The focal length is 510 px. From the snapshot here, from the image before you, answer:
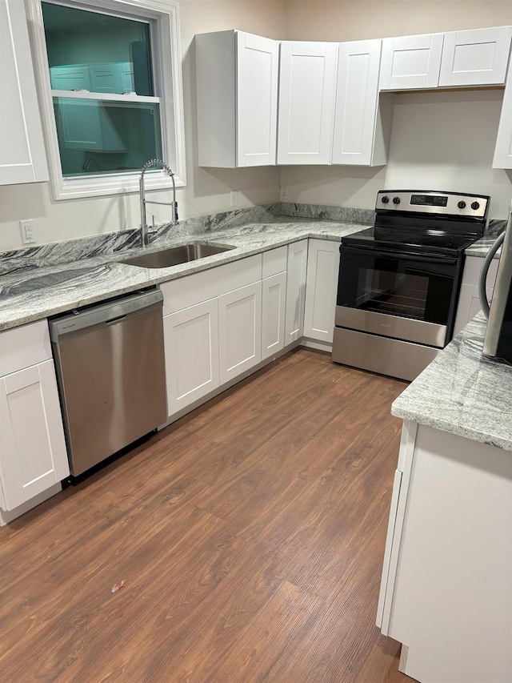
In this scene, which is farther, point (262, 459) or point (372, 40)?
point (372, 40)

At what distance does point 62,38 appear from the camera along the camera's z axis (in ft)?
8.43

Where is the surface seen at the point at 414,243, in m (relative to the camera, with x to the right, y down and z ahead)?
(1.01, -0.63, 3.24)

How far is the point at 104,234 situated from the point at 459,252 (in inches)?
82.0

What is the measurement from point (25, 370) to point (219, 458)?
3.48 ft

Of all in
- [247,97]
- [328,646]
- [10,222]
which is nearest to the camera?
[328,646]

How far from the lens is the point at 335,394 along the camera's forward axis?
10.7 feet

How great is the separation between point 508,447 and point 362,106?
2947 mm

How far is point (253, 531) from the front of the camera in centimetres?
214

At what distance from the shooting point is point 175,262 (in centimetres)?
327

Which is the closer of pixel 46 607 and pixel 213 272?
pixel 46 607

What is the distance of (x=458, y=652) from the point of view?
55.3 inches

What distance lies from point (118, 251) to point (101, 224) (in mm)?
186

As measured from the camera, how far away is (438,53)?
10.1 ft

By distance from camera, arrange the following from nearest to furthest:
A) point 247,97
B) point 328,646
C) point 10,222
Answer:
point 328,646 < point 10,222 < point 247,97

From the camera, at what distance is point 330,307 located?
370 centimetres

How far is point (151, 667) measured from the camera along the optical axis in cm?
157

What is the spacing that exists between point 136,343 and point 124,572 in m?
1.01

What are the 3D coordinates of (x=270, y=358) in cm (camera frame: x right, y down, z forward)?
(11, 12, 365)

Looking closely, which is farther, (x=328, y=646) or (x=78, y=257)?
(x=78, y=257)

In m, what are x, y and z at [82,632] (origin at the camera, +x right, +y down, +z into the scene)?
(-0.58, 0.96, 1.68)

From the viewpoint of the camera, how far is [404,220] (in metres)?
3.75

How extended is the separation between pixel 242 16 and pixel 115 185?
5.40 ft
